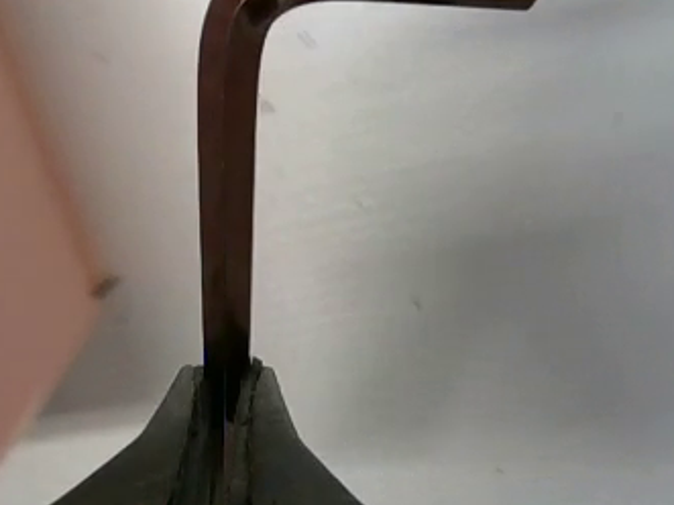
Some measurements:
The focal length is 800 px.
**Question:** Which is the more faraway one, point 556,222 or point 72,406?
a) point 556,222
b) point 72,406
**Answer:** b) point 72,406

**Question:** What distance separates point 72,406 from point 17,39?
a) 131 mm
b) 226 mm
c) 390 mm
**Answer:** a) 131 mm

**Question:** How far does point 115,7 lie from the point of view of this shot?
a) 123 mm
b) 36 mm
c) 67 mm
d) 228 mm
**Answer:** d) 228 mm

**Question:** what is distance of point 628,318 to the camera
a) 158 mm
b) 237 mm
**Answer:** b) 237 mm

